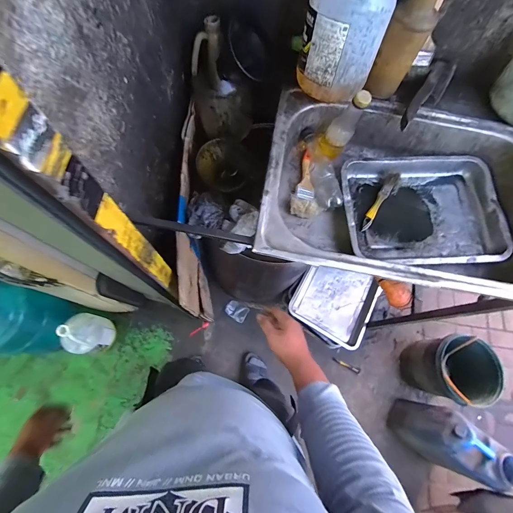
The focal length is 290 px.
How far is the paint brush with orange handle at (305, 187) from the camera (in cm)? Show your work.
Edge pixels: (304, 152), (318, 215)
True size ≈ 14.9 cm
Size in pixels = √((318 - 304)² + (215 - 152)²) = 65 px
Depth = focal length × true size / size in pixels = 290 × 14.9 / 65 = 66.5 cm
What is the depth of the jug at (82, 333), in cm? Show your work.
Edge pixels: (55, 333), (116, 333)
True size ≈ 23.7 cm
Size in pixels = 116 - 55 = 61 px
Depth = focal length × true size / size in pixels = 290 × 23.7 / 61 = 112.7 cm
